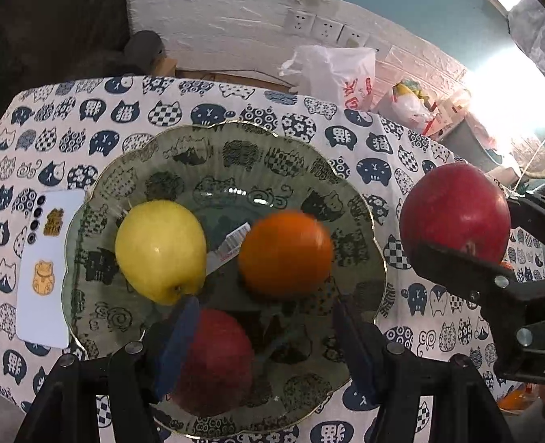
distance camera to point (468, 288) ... 3.0 inches.
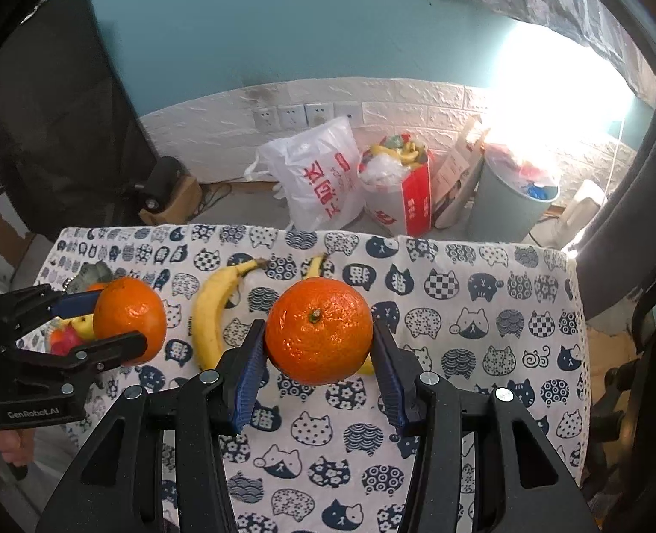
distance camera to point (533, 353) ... 8.9 inches.
